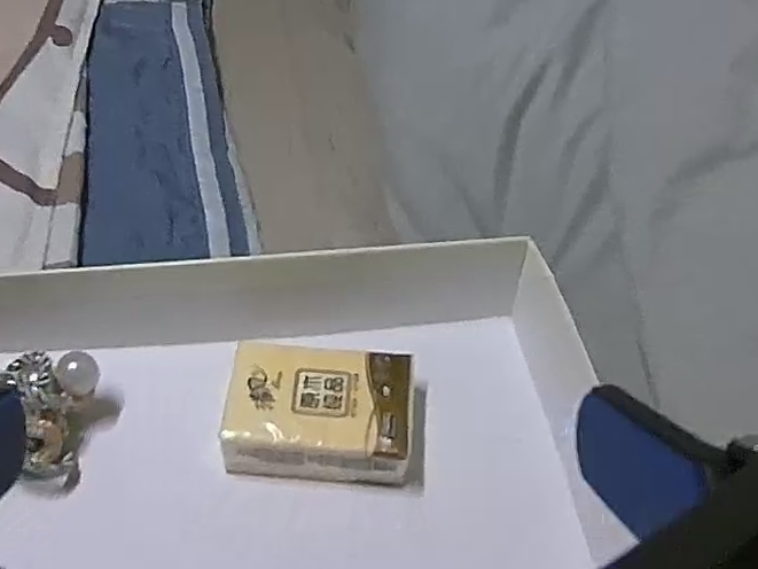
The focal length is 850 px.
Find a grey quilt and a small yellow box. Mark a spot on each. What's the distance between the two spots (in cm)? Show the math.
Grey quilt: at (720, 5), depth: about 38.0 cm
Small yellow box: at (305, 414), depth: about 32.9 cm
Offset in the image plane: about 27.2 cm
Depth offset = 38.0 - 32.9 = 5.1 cm
Straight-line distance = sqrt(offset in the image plane^2 + depth offset^2) = sqrt(27.2^2 + 5.1^2) = 27.7 cm
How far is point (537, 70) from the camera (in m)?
0.423
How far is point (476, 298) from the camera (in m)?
0.391
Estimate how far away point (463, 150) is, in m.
0.436
